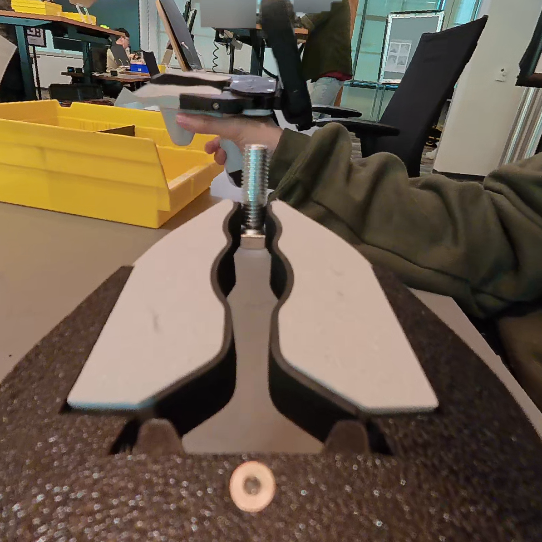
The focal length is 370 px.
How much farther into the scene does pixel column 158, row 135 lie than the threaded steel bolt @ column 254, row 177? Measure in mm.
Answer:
417
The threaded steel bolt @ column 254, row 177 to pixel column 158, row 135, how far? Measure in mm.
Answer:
485
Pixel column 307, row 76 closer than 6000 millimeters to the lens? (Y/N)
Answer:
Y
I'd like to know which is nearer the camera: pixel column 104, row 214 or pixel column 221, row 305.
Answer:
pixel column 221, row 305
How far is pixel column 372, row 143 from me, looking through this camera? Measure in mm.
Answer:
1048
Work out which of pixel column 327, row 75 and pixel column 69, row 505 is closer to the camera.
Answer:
pixel column 69, row 505
